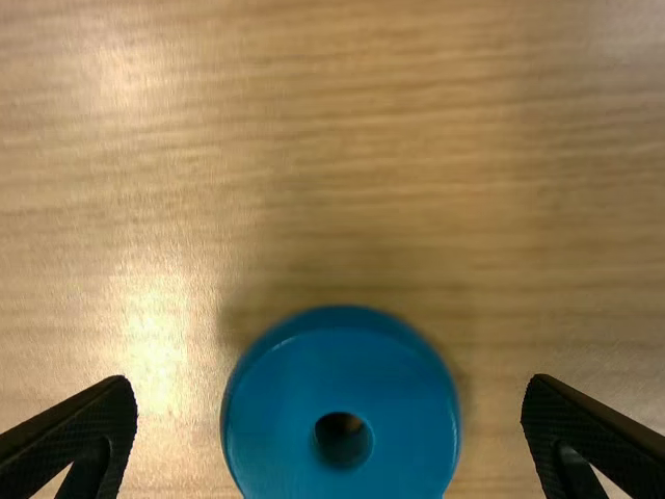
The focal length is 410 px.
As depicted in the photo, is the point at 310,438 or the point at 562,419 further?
the point at 310,438

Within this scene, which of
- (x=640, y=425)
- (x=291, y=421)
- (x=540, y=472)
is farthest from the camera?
(x=291, y=421)

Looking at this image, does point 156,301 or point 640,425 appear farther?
point 156,301

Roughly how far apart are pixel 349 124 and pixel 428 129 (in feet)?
0.075

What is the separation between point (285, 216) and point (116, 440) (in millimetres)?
70

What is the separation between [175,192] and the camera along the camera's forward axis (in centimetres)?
12.1

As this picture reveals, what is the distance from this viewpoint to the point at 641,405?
0.122 m

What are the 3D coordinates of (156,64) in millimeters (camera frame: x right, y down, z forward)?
(-50, -55, 117)

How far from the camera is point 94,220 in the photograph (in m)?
0.123

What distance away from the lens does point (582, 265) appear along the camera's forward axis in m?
0.119

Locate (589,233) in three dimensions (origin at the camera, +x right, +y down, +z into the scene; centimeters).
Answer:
(7.8, -0.5, 11.8)

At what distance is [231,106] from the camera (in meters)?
0.118

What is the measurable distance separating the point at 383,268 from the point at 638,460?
0.073m

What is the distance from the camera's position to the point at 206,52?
0.382 feet

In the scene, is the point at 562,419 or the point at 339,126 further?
the point at 339,126

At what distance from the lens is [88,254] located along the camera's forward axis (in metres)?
0.124

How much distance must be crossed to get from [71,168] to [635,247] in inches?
6.70

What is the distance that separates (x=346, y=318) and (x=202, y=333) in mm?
47

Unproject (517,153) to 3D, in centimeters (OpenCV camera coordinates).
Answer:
(5.6, -2.8, 11.6)

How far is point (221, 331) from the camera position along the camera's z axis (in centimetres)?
12.5

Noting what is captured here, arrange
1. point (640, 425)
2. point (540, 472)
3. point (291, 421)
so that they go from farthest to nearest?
1. point (291, 421)
2. point (540, 472)
3. point (640, 425)

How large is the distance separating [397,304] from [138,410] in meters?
0.089

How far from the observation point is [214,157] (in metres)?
0.119
